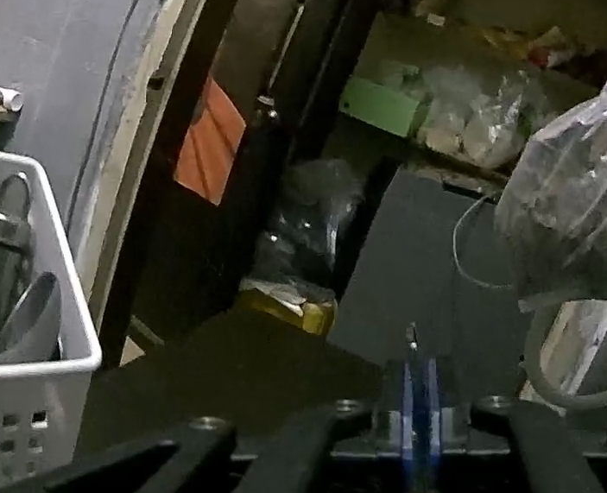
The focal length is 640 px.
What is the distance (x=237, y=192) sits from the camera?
170.1 centimetres

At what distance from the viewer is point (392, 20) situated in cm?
197.4

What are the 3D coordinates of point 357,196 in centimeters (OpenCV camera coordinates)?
(16.1, -14.8, 189.5)

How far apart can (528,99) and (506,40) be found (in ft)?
0.67

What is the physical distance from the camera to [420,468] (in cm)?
9.3

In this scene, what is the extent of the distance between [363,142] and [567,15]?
77.2 cm

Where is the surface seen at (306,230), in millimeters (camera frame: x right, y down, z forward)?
(7, -44, 1822)

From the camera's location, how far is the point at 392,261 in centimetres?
121.1

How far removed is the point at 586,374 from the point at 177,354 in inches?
20.75

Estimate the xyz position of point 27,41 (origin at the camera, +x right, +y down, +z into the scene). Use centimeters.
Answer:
(-48.2, -33.6, 98.1)

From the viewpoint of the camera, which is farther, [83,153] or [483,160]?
[483,160]

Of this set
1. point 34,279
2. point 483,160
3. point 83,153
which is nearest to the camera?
point 34,279

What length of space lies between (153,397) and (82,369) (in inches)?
10.29

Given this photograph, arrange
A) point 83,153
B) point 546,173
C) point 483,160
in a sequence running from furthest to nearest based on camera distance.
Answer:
point 483,160, point 83,153, point 546,173

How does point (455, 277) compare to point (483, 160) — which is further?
point (483, 160)

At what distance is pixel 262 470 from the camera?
81mm

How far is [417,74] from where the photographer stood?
6.499 ft

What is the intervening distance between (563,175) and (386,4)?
162.6 centimetres

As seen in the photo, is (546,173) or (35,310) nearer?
(35,310)

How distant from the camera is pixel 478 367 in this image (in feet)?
3.73

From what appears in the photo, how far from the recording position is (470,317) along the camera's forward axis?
113.7 cm

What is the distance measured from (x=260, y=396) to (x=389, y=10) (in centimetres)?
175.2

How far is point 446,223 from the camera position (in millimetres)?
1158
